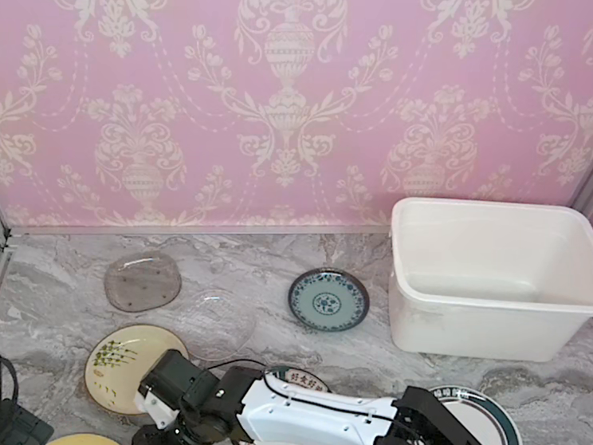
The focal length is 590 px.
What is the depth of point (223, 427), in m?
0.68
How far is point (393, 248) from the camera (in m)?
0.97
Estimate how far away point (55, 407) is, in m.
0.98
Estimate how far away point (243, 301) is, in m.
1.11
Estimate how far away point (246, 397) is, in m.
0.67
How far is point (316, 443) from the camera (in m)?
0.61
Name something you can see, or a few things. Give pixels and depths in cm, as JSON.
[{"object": "smoky grey glass plate", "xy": [137, 282], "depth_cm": 115.1}]
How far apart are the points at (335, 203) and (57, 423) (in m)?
0.68
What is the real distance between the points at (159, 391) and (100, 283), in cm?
45.5
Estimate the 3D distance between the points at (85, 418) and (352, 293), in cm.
53.0
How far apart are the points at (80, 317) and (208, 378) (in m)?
0.45
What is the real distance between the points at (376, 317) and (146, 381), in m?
0.51
